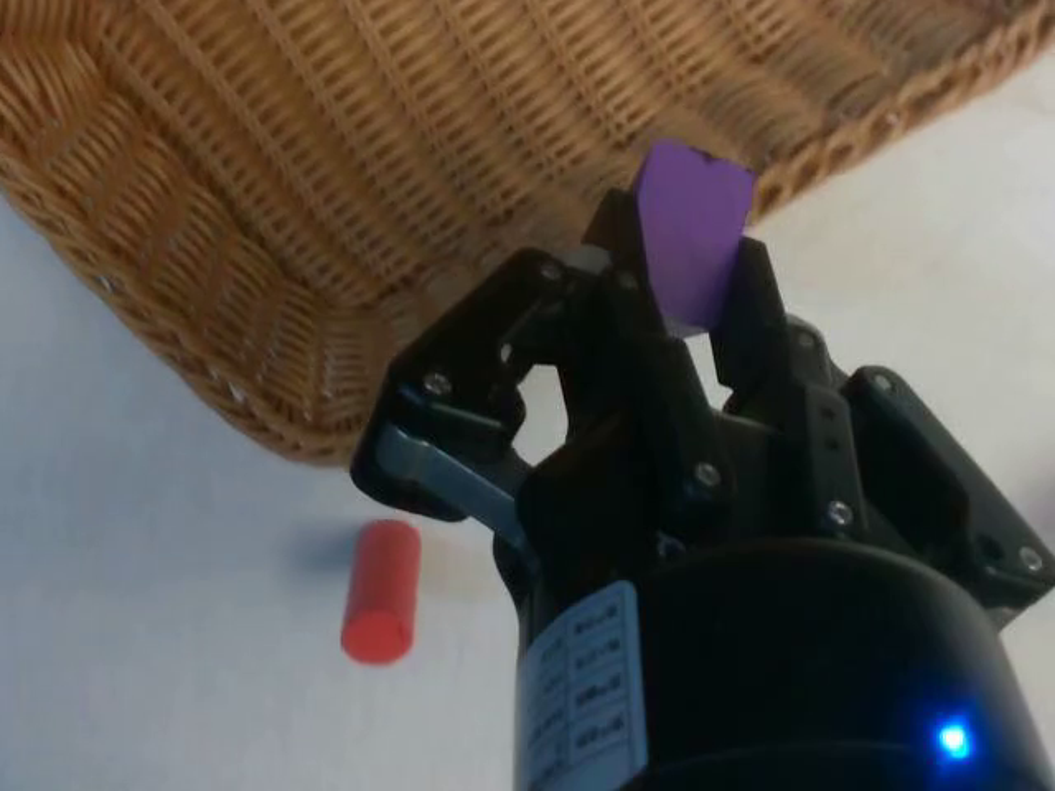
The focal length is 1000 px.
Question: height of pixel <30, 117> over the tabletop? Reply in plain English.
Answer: Its height is 0.051 m.

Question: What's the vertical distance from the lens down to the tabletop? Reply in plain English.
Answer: The camera is at 0.359 m.

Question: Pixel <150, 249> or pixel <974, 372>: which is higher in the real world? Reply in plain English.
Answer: Pixel <150, 249> is higher.

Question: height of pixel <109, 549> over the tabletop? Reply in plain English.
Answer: Its height is 0.000 m.

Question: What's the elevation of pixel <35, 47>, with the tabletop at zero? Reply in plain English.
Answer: It's 0.035 m up.

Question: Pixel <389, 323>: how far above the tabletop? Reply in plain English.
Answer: It's 0.027 m up.

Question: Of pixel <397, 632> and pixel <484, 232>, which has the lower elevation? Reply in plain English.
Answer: Pixel <484, 232> is lower.

